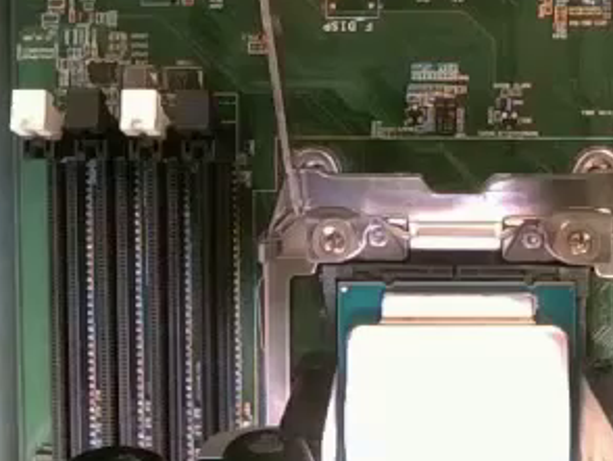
Q: Tell me the distance between the camera and the point at (253, 167).
A: approximately 16.6 cm
Q: What's the z-distance of the point at (32, 382) from the camera?
A: approximately 17.8 cm
Q: Depth estimate for the point at (207, 205), please.
A: approximately 16.6 cm
Q: Report the depth value at the point at (432, 184).
A: approximately 16.0 cm
Q: Could you estimate how far the point at (23, 320) is from the camera?
A: approximately 17.6 cm
Q: How far is the point at (564, 428) from me, looking through this camera?
A: approximately 15.4 cm
Q: Tell me if the point at (320, 101) is beyond 30 cm from the camera. Reply YES or NO.
A: NO
